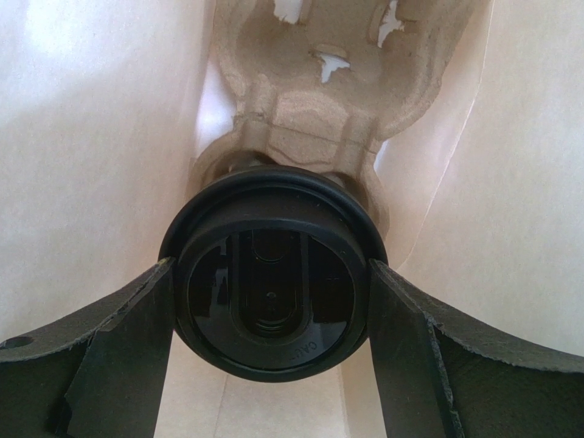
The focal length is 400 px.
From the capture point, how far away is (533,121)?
0.697 ft

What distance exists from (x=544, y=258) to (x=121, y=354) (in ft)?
0.799

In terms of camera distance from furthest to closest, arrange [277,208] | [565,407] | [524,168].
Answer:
[524,168], [277,208], [565,407]

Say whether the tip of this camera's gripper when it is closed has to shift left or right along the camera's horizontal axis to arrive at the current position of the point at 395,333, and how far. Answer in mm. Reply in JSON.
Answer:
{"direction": "right", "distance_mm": 37}

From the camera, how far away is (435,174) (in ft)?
0.749

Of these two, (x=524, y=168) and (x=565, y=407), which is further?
(x=524, y=168)

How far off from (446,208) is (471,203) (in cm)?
1.4

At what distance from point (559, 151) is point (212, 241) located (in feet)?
0.650

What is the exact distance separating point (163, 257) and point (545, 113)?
20.4cm

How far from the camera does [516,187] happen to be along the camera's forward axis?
0.226 m

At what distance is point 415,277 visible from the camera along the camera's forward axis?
255 millimetres

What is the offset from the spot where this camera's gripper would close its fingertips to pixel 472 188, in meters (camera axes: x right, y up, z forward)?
(0.110, 0.038, 0.080)

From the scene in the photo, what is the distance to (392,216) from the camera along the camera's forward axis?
0.789 feet

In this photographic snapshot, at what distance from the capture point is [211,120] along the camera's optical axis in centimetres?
22.8

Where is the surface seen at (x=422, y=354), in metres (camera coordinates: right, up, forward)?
(0.031, -0.032, 0.094)

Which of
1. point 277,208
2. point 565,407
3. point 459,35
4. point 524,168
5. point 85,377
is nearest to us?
point 565,407

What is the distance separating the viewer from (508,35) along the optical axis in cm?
19.8

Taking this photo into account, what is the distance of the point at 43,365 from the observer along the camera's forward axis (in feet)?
0.194

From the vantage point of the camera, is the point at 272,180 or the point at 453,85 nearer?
the point at 272,180

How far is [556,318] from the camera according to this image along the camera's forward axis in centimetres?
25.5

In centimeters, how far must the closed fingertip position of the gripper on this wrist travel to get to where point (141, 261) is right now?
15.9

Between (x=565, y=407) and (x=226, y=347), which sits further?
(x=226, y=347)

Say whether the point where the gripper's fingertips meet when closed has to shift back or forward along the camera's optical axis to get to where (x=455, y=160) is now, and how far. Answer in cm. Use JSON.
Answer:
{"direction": "forward", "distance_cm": 7.5}

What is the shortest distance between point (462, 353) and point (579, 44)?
0.196 meters

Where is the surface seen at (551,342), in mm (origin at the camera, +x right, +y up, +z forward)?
(169, -80, 262)

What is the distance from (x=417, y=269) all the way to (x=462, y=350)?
0.184m

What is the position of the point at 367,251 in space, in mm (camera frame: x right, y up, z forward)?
(26, -11, 140)
